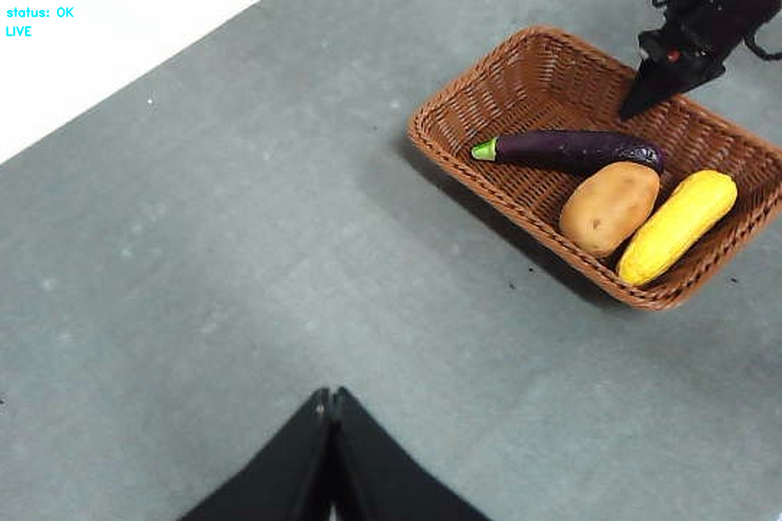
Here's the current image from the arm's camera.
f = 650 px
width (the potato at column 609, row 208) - 59 mm.
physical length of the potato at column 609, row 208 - 90 mm.
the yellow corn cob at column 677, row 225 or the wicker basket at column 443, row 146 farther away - The wicker basket.
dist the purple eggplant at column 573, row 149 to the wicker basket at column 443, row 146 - 122 mm.
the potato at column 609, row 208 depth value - 540 mm.
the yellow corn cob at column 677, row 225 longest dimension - 127 mm.
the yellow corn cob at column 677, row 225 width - 38 mm.
